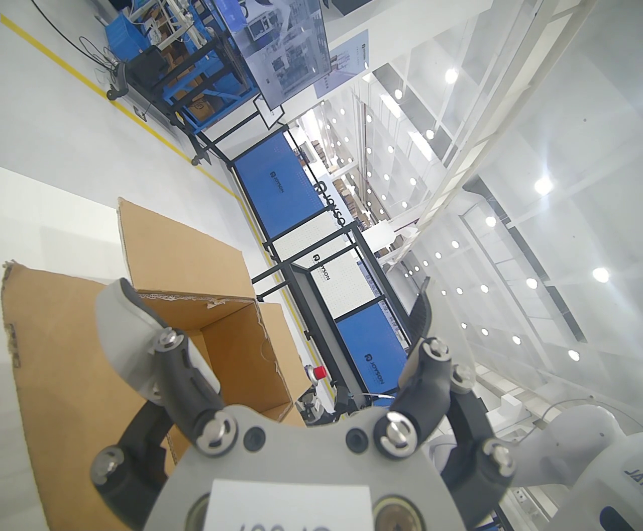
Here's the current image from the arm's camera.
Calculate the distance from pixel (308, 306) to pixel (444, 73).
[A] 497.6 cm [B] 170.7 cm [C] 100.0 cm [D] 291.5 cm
[A]
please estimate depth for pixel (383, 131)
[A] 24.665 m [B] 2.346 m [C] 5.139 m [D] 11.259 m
[C]
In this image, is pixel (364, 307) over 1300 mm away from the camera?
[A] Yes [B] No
[A]
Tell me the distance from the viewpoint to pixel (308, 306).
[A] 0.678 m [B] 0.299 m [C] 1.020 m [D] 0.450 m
[C]
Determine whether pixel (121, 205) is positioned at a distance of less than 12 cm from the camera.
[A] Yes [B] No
[B]
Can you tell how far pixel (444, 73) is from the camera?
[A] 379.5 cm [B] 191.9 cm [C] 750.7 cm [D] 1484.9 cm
[A]
